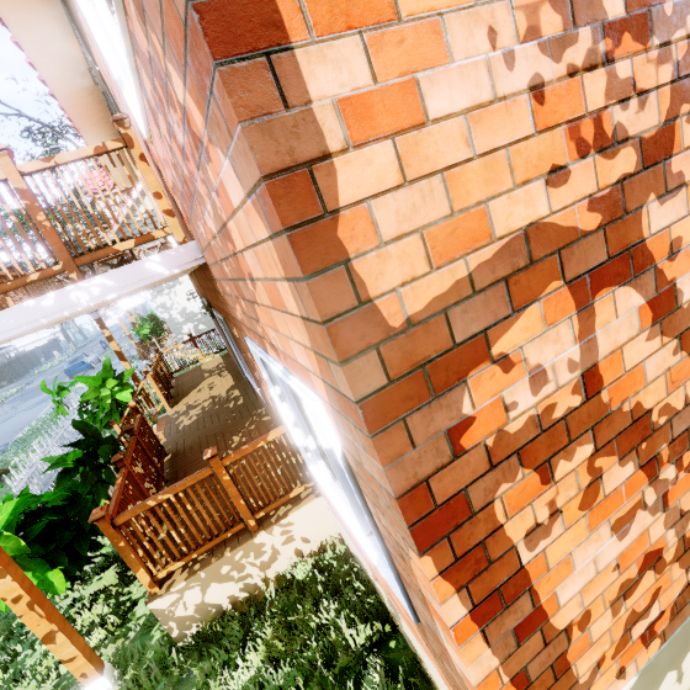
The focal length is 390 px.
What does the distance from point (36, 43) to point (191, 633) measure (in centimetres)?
686

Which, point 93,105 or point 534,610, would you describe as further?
point 93,105

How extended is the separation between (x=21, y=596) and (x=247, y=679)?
7.19 ft

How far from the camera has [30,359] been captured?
53.1 metres

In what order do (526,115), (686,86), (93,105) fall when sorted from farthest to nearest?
(93,105), (686,86), (526,115)

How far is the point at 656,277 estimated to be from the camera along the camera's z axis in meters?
1.57

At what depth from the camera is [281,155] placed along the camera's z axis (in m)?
0.97

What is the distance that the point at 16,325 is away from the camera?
10.5 ft

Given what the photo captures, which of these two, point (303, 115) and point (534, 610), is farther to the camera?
point (534, 610)

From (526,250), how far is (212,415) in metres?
8.01

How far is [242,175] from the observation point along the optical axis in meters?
1.11

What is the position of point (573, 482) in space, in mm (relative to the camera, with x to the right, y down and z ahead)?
(947, 568, 1572)

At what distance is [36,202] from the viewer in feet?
10.7

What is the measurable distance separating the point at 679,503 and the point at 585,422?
97cm

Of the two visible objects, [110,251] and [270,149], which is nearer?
[270,149]

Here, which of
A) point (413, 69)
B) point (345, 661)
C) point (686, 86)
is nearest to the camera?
point (413, 69)

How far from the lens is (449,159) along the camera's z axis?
114cm

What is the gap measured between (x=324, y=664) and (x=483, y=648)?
107 inches

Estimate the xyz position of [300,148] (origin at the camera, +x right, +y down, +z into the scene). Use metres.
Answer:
(-0.11, -0.48, 0.98)

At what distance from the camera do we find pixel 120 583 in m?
5.66

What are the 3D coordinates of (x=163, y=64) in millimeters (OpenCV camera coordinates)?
(-603, -936, 1373)

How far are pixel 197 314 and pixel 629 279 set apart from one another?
21.1m

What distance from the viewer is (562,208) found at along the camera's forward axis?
133 centimetres
